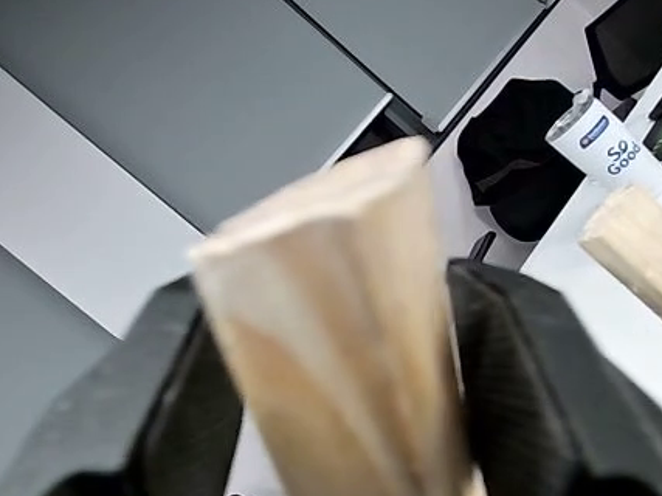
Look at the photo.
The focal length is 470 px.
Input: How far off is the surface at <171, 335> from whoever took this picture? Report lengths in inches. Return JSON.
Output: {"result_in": 2.7}
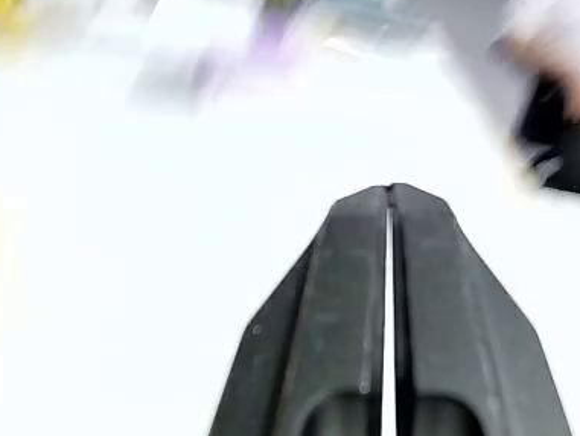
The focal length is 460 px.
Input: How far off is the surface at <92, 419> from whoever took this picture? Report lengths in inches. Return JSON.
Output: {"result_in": 9.5}
